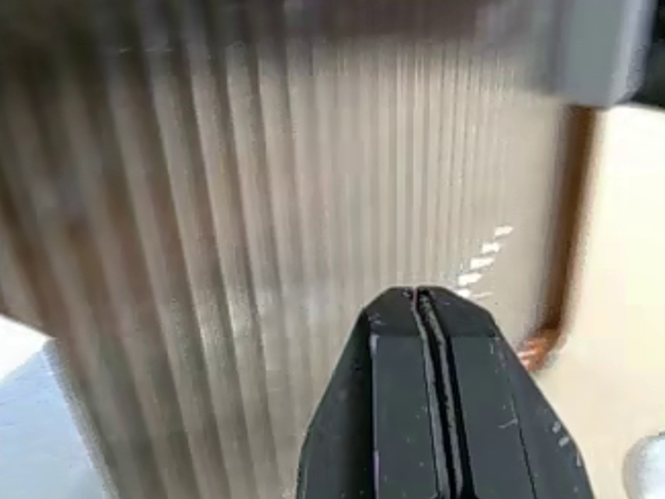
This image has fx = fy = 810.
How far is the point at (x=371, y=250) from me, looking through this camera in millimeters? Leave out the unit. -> 185
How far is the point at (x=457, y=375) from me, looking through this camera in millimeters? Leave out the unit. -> 81
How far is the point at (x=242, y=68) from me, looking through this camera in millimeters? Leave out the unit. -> 141
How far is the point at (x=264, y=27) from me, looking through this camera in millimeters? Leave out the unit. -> 143
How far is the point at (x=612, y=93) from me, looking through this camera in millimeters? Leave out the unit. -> 269
